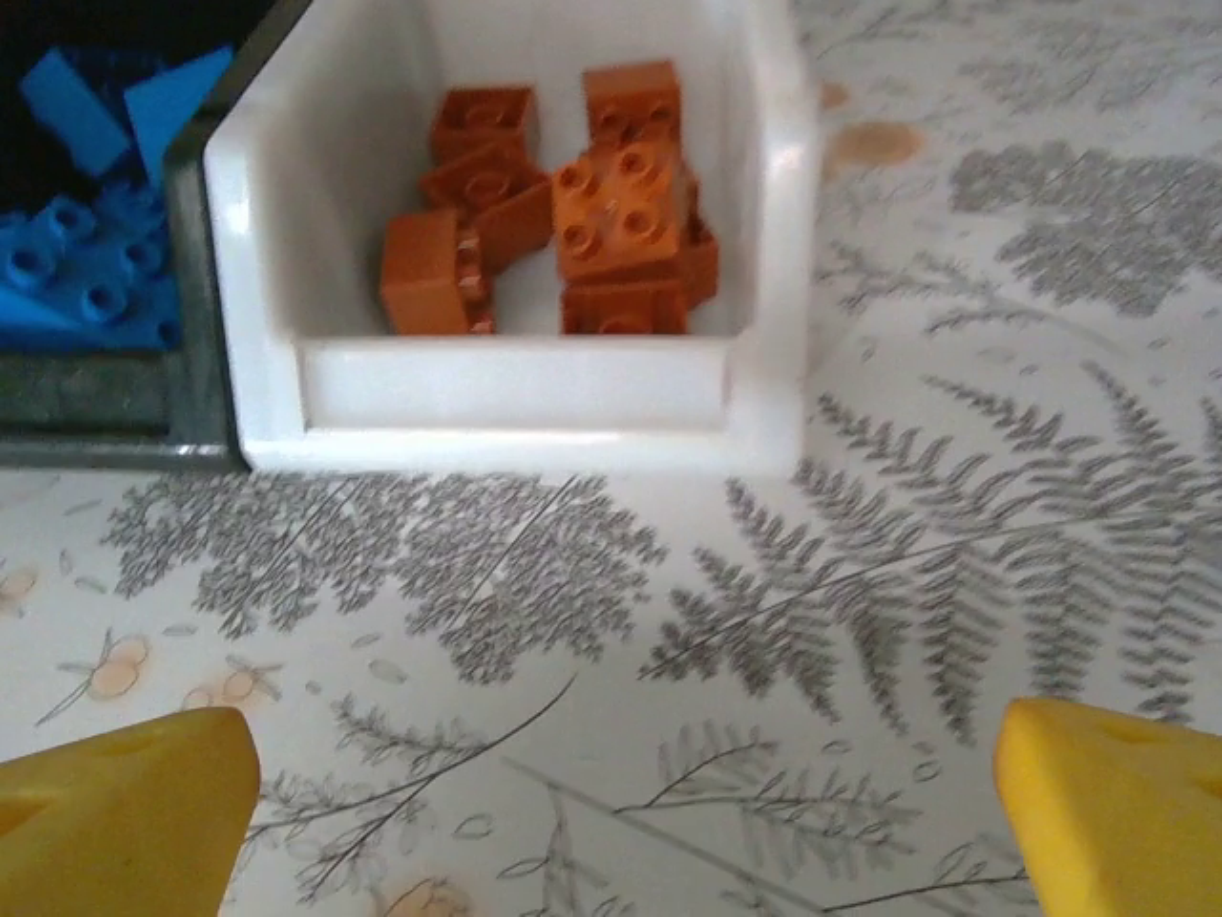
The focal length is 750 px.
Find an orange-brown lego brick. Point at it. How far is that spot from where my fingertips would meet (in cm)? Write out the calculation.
Where the fingertips would meet: at (626, 742), depth: about 9.3 cm
Orange-brown lego brick: at (634, 100), depth: about 24.1 cm
Forward = object depth - fingertip depth = 24.1 - 9.3 = 14.8 cm
Right of the fingertips: about 0.5 cm
Down from the fingertips: about -15.2 cm
Distance = sqrt(forward^2 + right^2 + down^2) = sqrt(14.8^2 + 0.5^2 + (-15.2)^2) = 21.2 cm
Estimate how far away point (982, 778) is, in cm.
14.0
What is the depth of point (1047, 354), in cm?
20.3
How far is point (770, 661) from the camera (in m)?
0.157
